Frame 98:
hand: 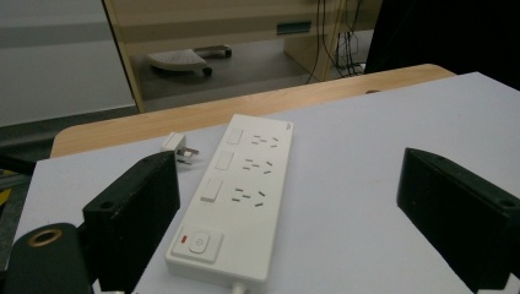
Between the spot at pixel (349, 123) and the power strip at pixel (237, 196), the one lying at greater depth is the spot at pixel (349, 123).
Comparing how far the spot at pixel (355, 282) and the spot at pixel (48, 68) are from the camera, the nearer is the spot at pixel (355, 282).
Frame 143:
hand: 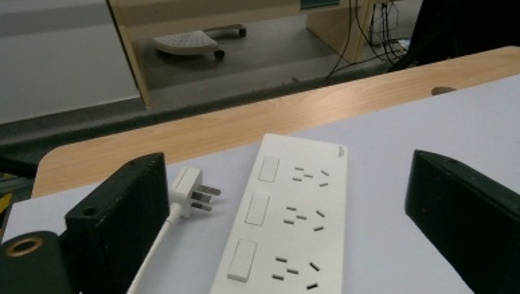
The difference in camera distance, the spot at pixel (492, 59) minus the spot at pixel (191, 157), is 0.17 m.
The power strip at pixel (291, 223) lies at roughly 0.23 m from the camera.
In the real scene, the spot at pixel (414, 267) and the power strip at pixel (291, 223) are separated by 0.10 m, point to point.
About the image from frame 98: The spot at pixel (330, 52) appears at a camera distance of 1.69 m.
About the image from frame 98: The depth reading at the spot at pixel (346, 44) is 1.73 m.
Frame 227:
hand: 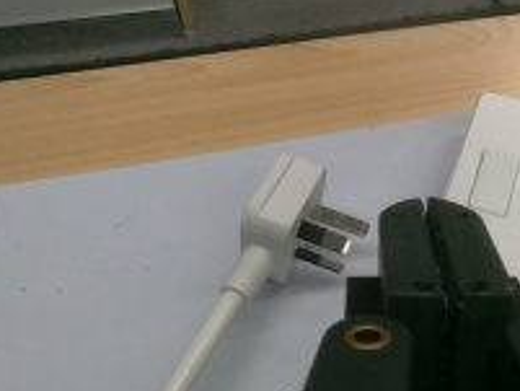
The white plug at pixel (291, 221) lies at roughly 0.18 m from the camera.
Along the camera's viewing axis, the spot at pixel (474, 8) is 1.35 m out.
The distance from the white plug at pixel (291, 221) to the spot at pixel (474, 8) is 1.37 m.
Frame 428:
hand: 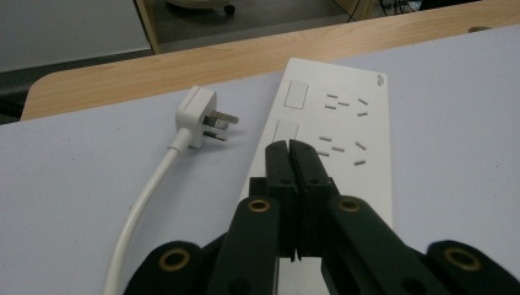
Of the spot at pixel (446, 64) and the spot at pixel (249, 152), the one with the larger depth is the spot at pixel (446, 64).
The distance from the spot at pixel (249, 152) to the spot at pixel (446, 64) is 0.23 m.
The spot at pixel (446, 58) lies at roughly 0.28 m from the camera.
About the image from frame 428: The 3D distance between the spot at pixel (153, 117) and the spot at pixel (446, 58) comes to 0.30 m.
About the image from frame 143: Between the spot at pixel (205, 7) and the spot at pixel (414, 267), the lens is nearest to the spot at pixel (414, 267).
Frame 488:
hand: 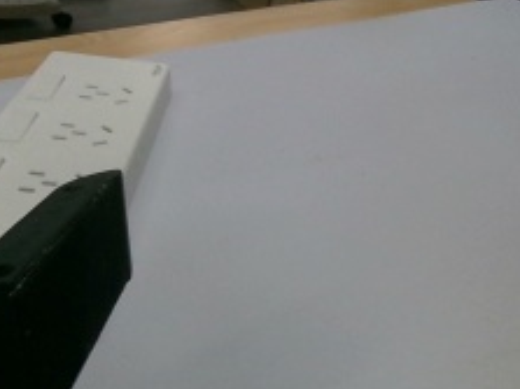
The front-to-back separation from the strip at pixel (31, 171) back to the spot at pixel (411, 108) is 0.13 m.
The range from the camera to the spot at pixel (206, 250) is 0.27 m.
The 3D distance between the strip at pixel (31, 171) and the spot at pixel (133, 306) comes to 0.09 m.
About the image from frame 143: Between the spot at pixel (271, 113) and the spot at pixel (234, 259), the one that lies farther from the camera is the spot at pixel (271, 113).
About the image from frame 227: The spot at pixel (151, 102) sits 0.31 m from the camera.
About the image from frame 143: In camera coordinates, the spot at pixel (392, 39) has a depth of 1.76 m.
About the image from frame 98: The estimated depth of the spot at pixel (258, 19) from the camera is 1.39 m.
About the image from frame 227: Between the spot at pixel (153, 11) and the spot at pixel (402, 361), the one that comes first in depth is the spot at pixel (402, 361).
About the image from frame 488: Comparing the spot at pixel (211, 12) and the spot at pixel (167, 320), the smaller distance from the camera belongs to the spot at pixel (167, 320).
